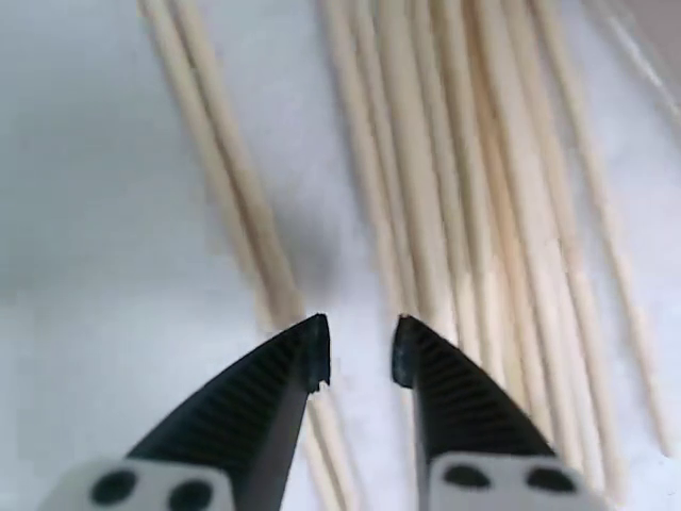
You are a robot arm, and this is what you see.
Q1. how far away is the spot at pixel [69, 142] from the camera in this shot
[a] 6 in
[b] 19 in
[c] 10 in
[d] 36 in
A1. a

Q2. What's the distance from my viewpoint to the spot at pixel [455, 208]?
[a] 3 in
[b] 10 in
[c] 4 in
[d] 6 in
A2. d

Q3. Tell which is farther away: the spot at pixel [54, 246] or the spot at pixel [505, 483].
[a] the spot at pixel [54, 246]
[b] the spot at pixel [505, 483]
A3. a

